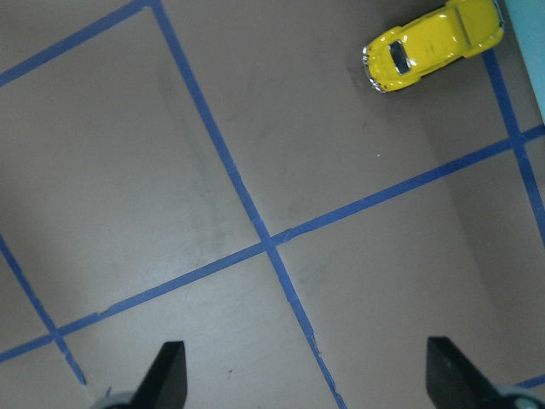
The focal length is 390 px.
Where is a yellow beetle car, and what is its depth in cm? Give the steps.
Location: (466, 27)
Endpoints: (421, 16), (444, 65)
Apparent size = √((444 − 421)² + (65 − 16)²) = 54 px
True size ≈ 4.1 cm
Depth = focal length × true size ÷ apparent size = 390 × 4.1 ÷ 54 = 29.6 cm
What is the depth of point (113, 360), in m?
0.417
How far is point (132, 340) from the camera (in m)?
0.410
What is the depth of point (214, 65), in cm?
34.4
